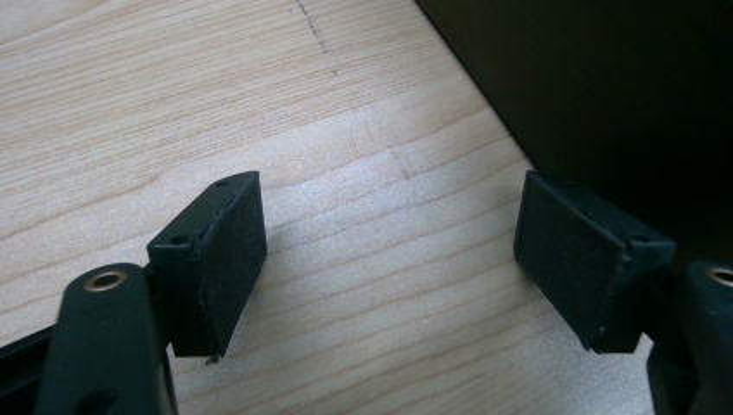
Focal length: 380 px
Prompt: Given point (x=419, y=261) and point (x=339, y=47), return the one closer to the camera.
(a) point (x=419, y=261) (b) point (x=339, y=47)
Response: a

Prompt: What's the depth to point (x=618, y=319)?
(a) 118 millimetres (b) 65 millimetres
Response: b

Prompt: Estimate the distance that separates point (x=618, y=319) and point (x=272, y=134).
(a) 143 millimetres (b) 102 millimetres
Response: b

